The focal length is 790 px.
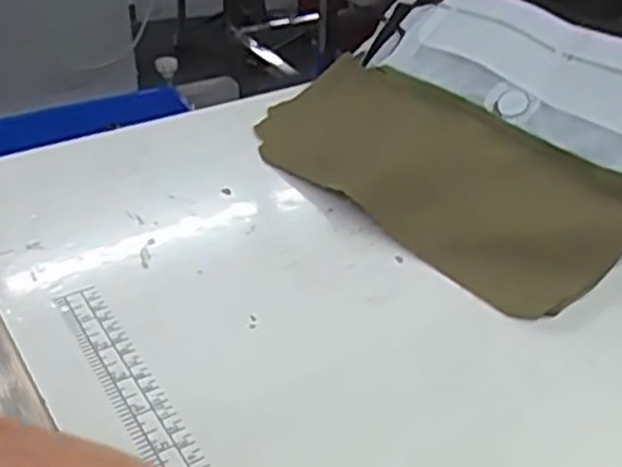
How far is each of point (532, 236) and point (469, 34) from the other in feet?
0.64

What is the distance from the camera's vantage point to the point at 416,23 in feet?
2.01

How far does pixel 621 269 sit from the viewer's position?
17.99 inches

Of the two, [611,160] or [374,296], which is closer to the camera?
[374,296]

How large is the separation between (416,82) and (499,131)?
8.0cm

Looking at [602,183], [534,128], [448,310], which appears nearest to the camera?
[448,310]

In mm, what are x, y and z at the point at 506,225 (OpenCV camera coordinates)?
(117, -5, 470)

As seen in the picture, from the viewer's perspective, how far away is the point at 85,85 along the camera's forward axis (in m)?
2.07

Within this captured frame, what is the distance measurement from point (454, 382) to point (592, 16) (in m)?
0.31

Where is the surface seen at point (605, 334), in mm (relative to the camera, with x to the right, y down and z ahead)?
(156, 54, 413)

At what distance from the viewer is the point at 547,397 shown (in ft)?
1.24

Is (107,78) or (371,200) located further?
(107,78)

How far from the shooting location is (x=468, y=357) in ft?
1.31

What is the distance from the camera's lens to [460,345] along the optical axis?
16.00 inches

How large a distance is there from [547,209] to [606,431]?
0.507 ft

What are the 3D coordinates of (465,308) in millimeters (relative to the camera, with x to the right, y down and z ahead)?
(85, 41, 427)

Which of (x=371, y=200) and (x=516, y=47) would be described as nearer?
(x=371, y=200)

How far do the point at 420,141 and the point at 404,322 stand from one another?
0.17m

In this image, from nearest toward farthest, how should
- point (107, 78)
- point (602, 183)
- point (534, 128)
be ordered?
point (602, 183), point (534, 128), point (107, 78)

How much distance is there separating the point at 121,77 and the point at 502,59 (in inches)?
65.11

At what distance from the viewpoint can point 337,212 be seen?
500mm

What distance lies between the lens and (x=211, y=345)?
0.41 meters

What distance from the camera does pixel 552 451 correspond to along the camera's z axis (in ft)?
1.15
